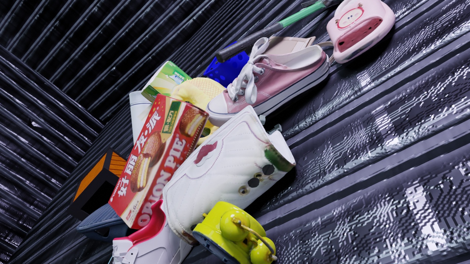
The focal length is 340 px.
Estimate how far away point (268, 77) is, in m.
0.542
